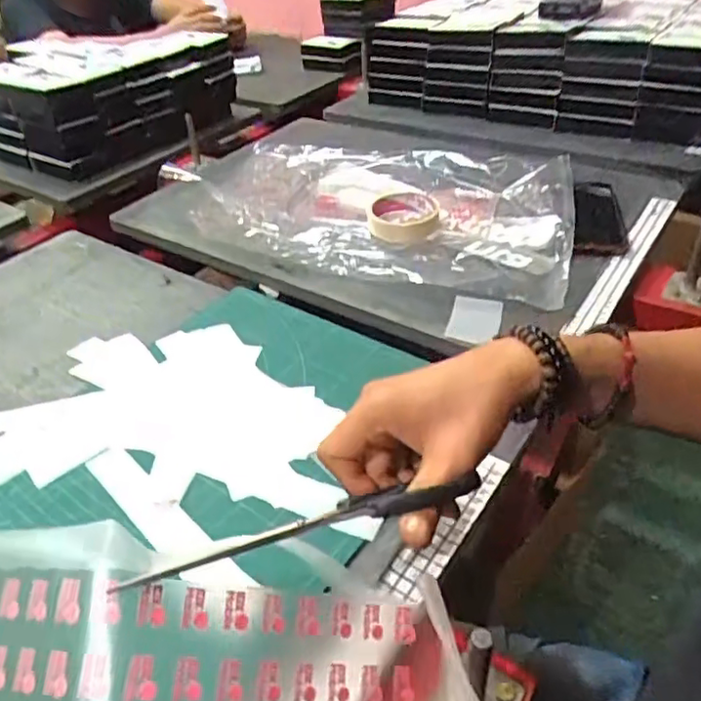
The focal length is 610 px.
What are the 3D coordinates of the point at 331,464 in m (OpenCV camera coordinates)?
(-0.012, 0.069, 0.375)

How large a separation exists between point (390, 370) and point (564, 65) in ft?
2.103

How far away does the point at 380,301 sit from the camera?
2.126 feet

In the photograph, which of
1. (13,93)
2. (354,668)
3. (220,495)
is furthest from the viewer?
(13,93)

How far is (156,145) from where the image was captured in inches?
40.86

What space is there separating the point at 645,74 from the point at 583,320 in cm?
48.4

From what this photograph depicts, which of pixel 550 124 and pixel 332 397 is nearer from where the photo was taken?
pixel 332 397

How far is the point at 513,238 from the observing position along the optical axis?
72.4cm

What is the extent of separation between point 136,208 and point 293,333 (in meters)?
0.398

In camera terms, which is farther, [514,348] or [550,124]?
[550,124]

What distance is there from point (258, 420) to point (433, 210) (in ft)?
1.234

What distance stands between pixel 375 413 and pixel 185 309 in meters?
0.354

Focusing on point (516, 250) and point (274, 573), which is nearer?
point (274, 573)

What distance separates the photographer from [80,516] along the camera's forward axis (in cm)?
43.9

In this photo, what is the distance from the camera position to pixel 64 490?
45.8 cm

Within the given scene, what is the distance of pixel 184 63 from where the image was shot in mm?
1021

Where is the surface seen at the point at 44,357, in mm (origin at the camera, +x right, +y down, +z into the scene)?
(-300, 7, 588)

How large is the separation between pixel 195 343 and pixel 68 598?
0.335 m

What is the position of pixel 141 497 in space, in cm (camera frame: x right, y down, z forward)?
(-15.4, 10.7, 44.6)

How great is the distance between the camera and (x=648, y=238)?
712 millimetres

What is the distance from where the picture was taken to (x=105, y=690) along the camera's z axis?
25.8cm

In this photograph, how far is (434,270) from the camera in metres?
0.658

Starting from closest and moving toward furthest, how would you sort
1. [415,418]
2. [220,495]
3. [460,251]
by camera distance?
[415,418], [220,495], [460,251]
